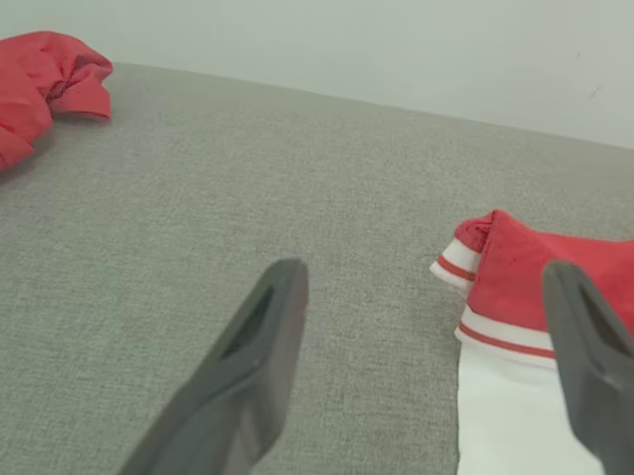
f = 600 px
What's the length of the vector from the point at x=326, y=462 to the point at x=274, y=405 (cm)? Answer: 13.9 centimetres
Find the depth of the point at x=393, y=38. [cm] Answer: 64.1 centimetres
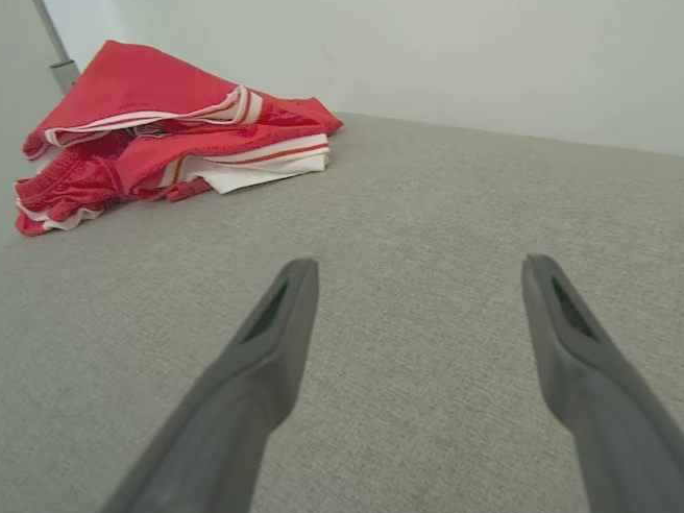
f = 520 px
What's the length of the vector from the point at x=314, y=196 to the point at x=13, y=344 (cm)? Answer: 21.3 centimetres
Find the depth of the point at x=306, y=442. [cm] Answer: 23.1 centimetres
